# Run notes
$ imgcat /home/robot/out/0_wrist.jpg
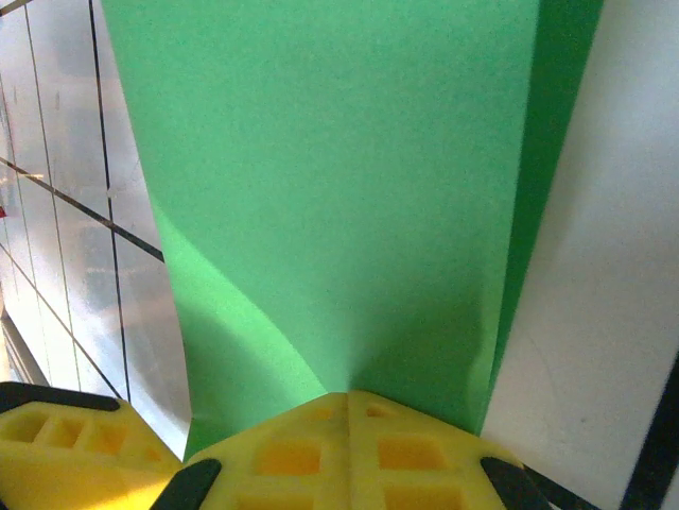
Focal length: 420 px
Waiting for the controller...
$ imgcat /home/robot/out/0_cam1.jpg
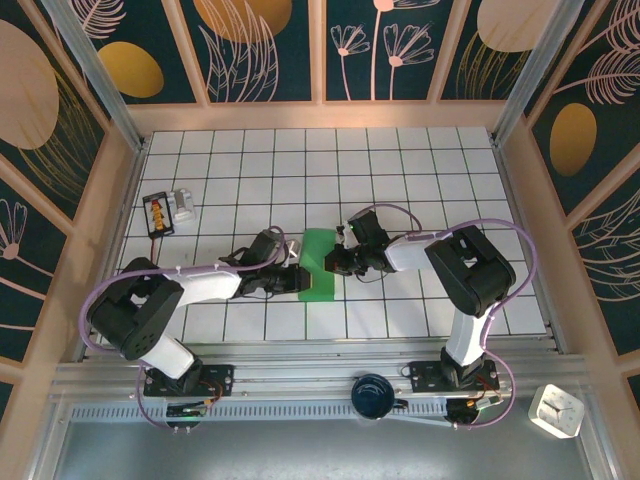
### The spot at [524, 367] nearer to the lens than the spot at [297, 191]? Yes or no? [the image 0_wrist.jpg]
yes

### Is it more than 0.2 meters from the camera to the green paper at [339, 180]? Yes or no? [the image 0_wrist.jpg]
no

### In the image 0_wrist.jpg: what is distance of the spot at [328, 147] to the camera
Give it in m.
0.078 meters

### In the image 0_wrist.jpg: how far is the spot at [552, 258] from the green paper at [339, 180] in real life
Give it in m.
0.039 meters

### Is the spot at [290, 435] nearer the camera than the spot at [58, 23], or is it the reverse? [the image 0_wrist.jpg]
the spot at [290, 435]

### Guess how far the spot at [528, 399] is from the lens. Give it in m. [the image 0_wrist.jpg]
0.066 meters

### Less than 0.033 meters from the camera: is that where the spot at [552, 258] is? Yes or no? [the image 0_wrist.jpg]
no

